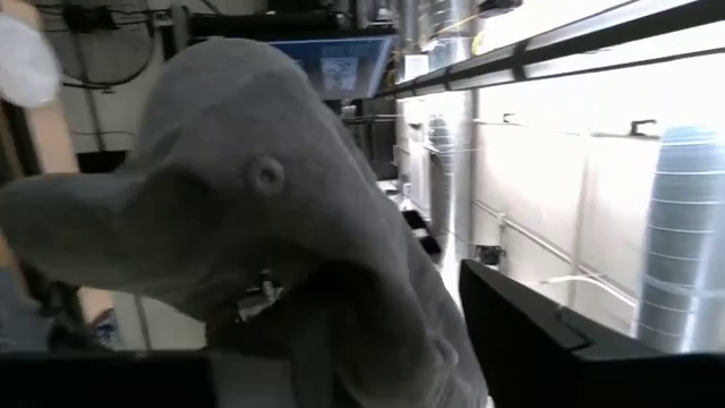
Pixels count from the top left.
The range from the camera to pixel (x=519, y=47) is 202.6 centimeters.
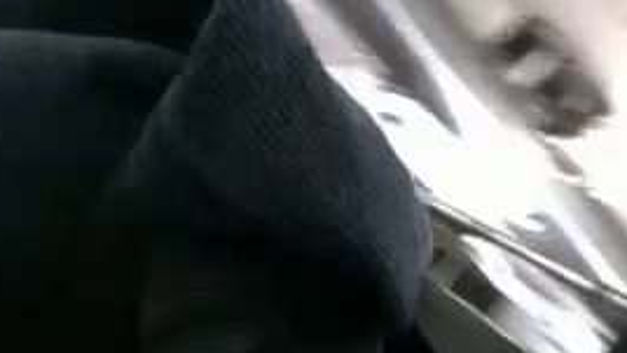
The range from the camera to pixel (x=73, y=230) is 11.6 centimeters.
